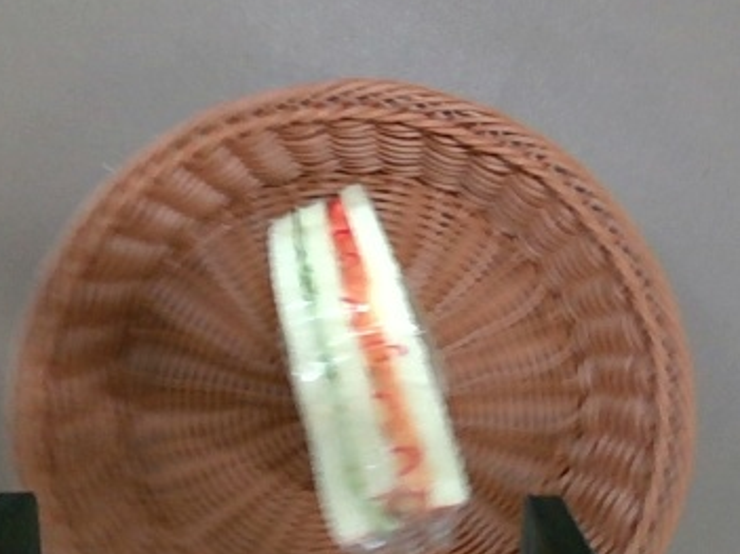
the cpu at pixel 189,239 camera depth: cpu not found
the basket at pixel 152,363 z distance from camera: 39.0 centimetres
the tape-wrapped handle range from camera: no tape-wrapped handle in view
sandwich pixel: 363,363
